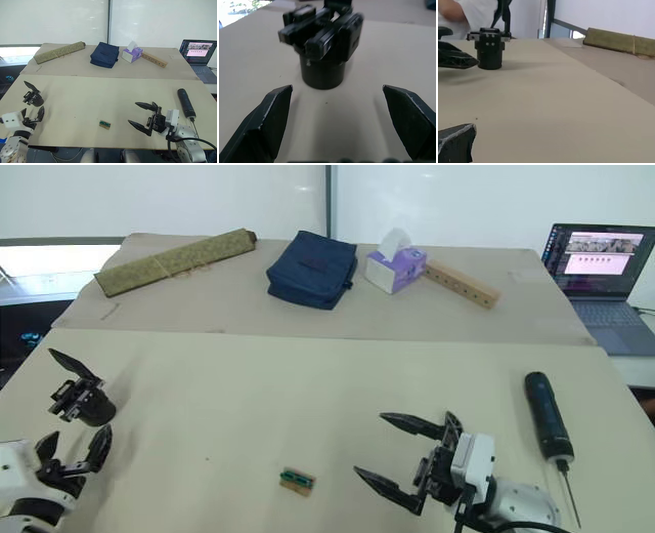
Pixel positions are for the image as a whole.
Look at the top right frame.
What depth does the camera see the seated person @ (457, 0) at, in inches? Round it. 53 inches
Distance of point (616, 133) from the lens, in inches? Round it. 13 inches
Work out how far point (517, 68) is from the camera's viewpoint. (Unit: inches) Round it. 21 inches
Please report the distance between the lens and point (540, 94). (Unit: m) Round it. 0.44 metres
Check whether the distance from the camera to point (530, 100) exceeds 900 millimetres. no
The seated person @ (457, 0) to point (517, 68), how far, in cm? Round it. 94 centimetres
